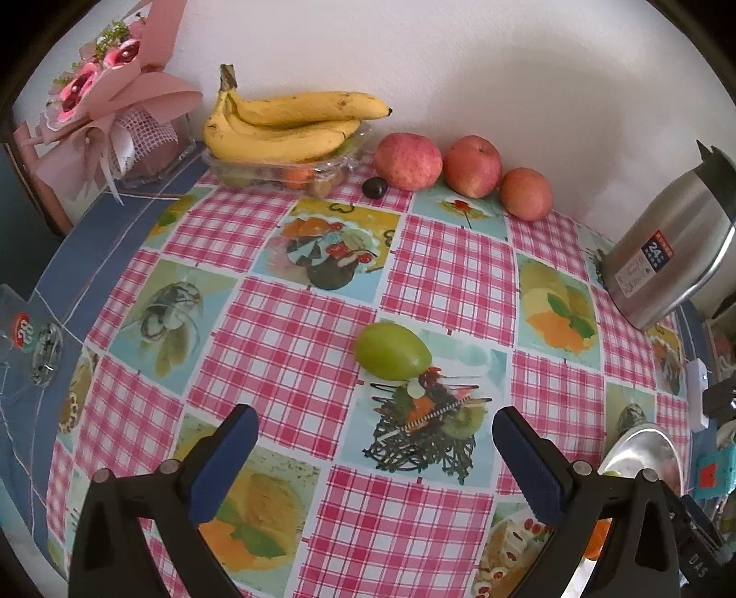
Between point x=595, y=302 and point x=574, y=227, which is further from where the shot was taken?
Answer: point x=574, y=227
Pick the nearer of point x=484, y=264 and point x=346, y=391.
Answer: point x=346, y=391
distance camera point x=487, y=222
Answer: roughly 0.294 m
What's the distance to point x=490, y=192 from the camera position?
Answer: roughly 0.304 m
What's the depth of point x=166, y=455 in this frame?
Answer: roughly 0.157 m
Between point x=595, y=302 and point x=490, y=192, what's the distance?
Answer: roughly 0.187 m
